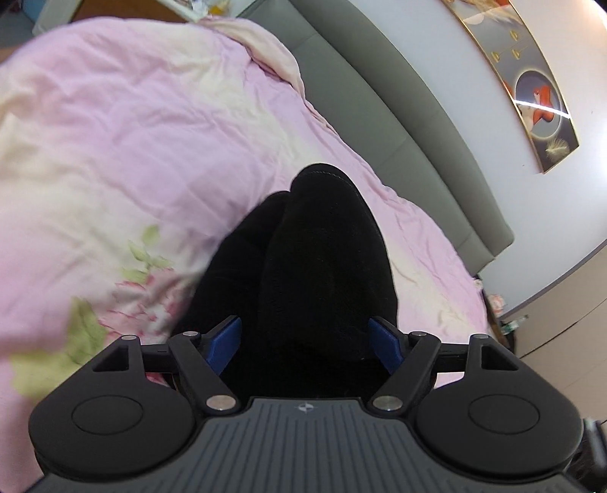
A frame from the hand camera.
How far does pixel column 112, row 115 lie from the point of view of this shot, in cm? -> 22 cm
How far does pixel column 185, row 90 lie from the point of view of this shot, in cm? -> 36 cm
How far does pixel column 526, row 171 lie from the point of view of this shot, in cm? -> 120 cm
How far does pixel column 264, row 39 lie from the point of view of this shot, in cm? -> 66 cm
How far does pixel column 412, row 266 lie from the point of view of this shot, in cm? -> 79 cm
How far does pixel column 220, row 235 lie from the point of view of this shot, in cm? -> 29 cm
